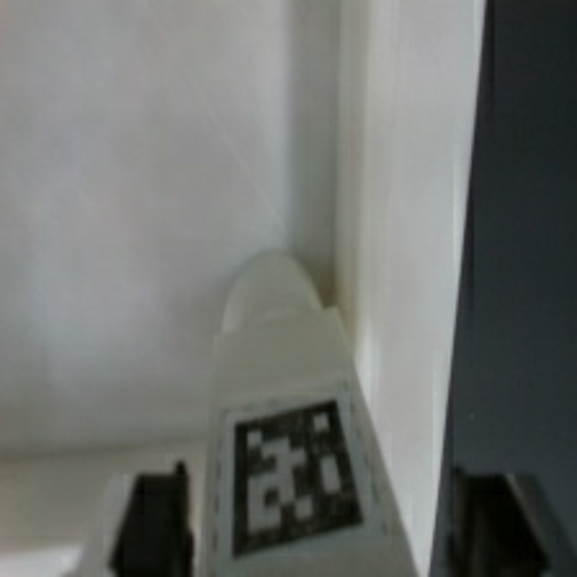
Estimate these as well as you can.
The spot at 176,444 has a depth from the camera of 128 mm.
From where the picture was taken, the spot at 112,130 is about 108 mm away.
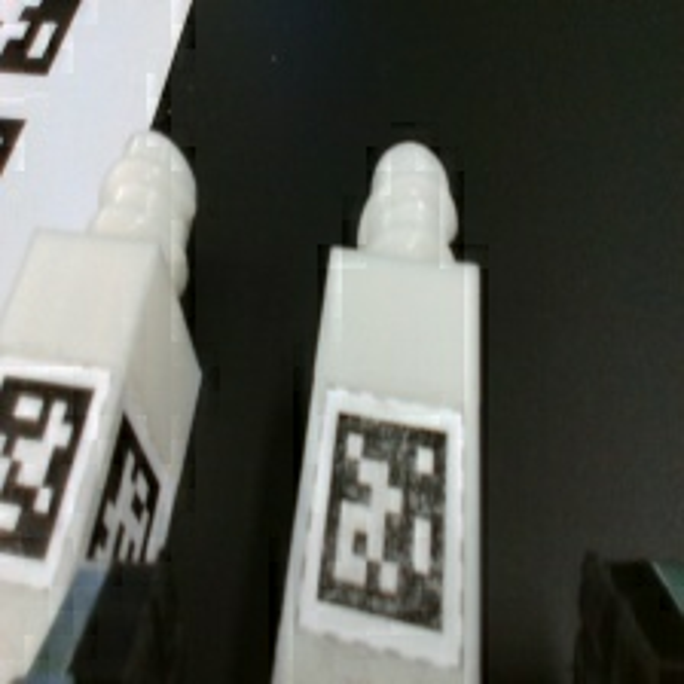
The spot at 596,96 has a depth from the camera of 155 mm.
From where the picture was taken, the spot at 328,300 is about 96 mm away.
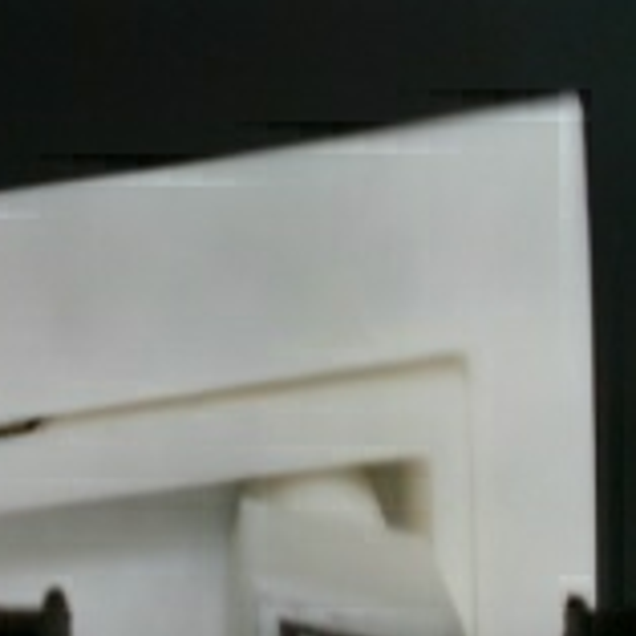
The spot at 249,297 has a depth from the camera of 98 mm.
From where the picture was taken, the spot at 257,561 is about 88 mm away.
